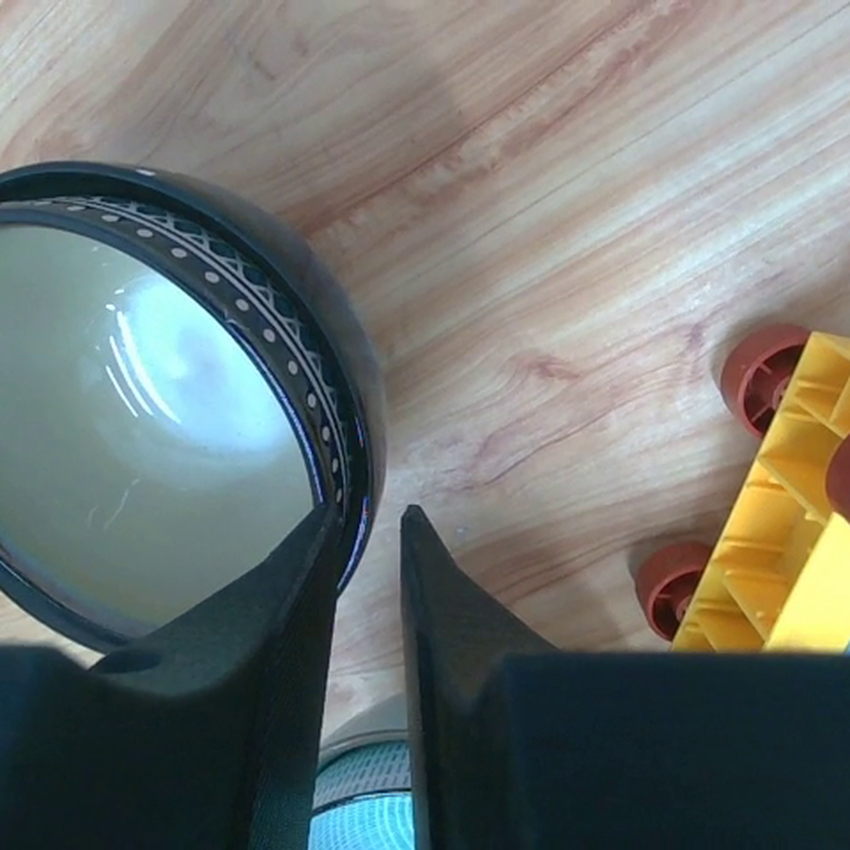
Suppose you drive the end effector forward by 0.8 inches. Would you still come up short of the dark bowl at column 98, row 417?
Yes.
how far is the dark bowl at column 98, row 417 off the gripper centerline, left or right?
Left 0.069 meters.
